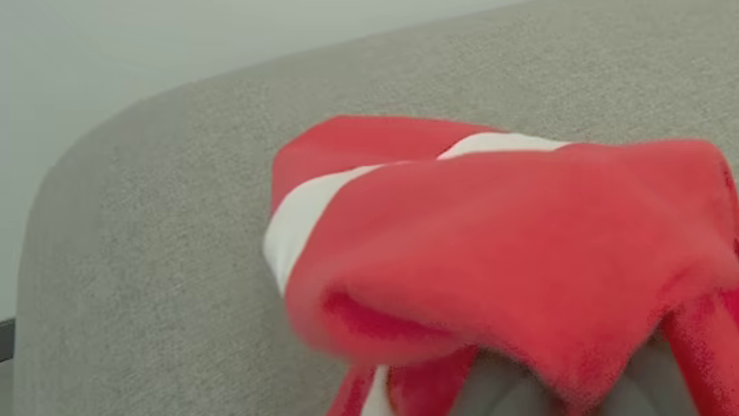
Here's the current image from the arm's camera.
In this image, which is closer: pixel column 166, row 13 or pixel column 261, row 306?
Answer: pixel column 261, row 306
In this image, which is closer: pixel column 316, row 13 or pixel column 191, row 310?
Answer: pixel column 191, row 310
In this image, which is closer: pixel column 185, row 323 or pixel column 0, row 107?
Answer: pixel column 185, row 323
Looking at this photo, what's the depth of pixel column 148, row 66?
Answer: 63.8 cm
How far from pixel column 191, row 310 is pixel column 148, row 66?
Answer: 43.0 cm
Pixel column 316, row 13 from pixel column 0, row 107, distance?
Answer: 26.3 cm
